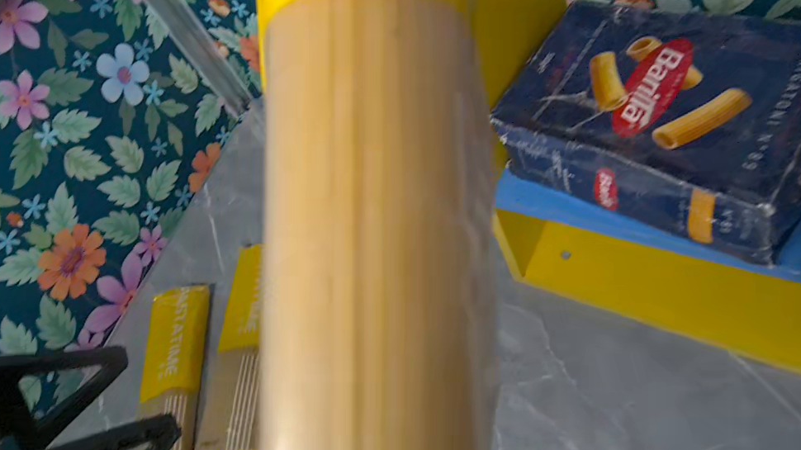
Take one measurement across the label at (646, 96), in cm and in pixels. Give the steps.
Actual size ≈ 8.5 cm
Edges: (620, 136), (684, 40)
Apparent size = √((684 − 620)² + (136 − 40)²) = 115 px
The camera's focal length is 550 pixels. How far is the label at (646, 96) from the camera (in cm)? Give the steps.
Distance = focal length × actual size / apparent size = 550 × 8.5 / 115 = 40.7 cm
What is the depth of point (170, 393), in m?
0.642
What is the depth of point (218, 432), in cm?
58.4
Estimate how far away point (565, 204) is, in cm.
44.0
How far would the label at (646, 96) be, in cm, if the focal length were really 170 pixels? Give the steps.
Distance = focal length × actual size / apparent size = 170 × 8.5 / 115 = 12.6 cm
